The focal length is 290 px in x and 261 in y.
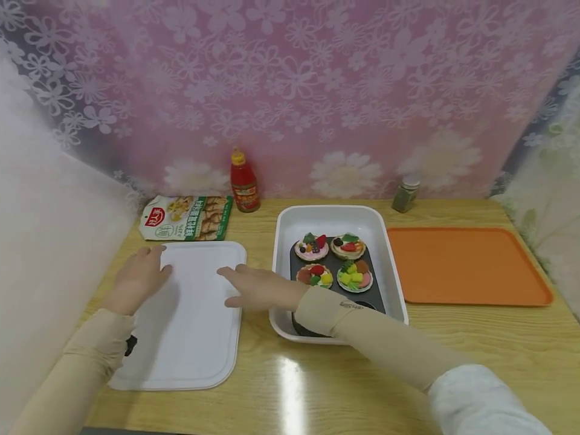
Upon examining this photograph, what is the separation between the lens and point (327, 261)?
2.127 ft

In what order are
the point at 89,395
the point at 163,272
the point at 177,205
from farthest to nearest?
the point at 177,205 > the point at 163,272 > the point at 89,395

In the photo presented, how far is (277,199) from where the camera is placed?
2.749ft

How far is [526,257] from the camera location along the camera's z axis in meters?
0.666

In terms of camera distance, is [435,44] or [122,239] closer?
[435,44]

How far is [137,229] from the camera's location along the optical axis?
787 mm

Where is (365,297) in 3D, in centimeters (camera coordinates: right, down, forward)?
(15.1, 17.8, 58.2)

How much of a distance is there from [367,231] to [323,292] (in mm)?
343

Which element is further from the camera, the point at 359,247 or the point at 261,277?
the point at 359,247

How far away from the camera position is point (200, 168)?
751 mm

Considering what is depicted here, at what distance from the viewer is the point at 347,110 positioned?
0.599m

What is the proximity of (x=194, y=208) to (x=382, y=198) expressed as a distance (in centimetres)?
53.7

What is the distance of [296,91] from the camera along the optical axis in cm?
56.6

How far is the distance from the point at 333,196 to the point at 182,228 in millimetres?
431

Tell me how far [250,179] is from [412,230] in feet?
1.451

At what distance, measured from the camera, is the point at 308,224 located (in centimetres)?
76.4

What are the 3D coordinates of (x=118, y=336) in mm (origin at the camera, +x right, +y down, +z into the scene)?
(-250, 192, 416)

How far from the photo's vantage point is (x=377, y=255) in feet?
2.216

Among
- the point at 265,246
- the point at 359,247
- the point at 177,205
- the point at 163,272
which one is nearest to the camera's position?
the point at 163,272

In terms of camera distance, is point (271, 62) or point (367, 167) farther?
point (367, 167)

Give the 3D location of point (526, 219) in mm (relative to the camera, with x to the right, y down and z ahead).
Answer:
(566, 5, 708)

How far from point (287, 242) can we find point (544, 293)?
1.796ft

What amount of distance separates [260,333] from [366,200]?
0.497m
